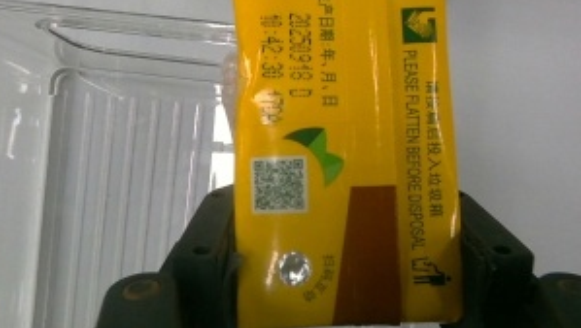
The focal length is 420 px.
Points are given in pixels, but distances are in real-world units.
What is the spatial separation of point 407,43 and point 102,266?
16.7cm

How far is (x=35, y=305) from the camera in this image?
0.188 metres

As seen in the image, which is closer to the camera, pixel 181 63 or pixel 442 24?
pixel 442 24

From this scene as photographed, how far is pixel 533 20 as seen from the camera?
0.640 ft

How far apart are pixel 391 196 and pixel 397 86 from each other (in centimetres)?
2.1

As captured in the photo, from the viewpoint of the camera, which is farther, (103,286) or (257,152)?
(103,286)

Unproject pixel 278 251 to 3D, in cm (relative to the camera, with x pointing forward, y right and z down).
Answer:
(8.0, -0.2, 1.7)

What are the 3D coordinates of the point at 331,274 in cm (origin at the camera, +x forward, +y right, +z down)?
(8.0, 0.8, 2.1)

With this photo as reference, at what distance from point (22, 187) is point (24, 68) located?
0.054 m

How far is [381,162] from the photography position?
81 mm

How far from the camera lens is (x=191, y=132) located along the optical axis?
0.191 metres

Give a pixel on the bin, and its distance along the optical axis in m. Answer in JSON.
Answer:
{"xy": [37, 191], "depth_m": 0.190}

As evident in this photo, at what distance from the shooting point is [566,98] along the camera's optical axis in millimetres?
194

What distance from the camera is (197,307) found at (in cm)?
7.2

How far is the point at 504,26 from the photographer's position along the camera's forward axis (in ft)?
0.639

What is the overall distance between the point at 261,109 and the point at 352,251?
0.106ft

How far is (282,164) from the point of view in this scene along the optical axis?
0.264ft
